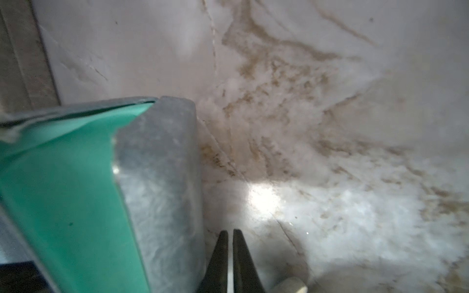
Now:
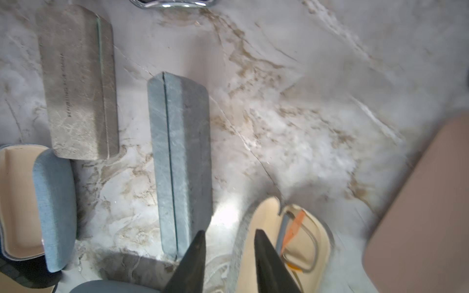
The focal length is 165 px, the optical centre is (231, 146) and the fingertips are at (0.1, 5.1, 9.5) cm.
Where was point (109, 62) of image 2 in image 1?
[34, 54]
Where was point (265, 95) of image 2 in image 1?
[293, 113]
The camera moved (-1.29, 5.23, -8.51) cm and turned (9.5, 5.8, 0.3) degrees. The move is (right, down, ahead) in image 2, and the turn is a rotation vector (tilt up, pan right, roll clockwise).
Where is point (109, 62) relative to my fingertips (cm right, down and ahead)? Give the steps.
Same point in image 1: (34, 54)
Lens distortion: small
With the camera's turn undone = (34, 54) rotated by (-9.5, -5.8, -0.3) degrees = (7, 79)
Disparity in x = 7 - 109 = -102 px
Pixels from centre = 7 - 231 = -224 px
Depth = (focal length × move right - pixels from centre × move ahead) / disparity = (165 × (-1.29) - (-224) × (-8.51)) / (-102) = (-212.85 - 1906.24) / (-102) = -2119.09 / (-102) = 20.8 cm
Right of the camera ≈ -15.4 cm
Down from the camera ≈ -9.8 cm
Offset = (right, down, depth) - fingertips = (-15.4, -9.8, 20.8) - (0.1, 5.1, 9.5) = (-15.5, -14.9, 11.3) cm
Would the fingertips close on that exact spot? no
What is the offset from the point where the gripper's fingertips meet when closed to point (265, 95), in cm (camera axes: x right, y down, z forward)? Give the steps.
Same point in image 1: (293, 113)
Lens distortion: small
With the camera's turn undone = (293, 113) rotated by (-9.5, -5.8, -0.3) degrees = (273, 141)
Disparity in y = 141 - 95 = 46 px
Pixels from centre = 141 - 146 = -5 px
Depth = (focal length × move down - pixels from centre × move ahead) / disparity = (165 × 5.23 - (-5) × (-8.51)) / 46 = (862.95 - 42.55) / 46 = 820.4 / 46 = 17.8 cm
Right of the camera ≈ 3.7 cm
Down from the camera ≈ -5.1 cm
Offset = (right, down, depth) - fingertips = (3.7, -5.1, 17.8) - (0.1, 5.1, 9.5) = (3.6, -10.2, 8.3) cm
Would the fingertips close on that exact spot? no
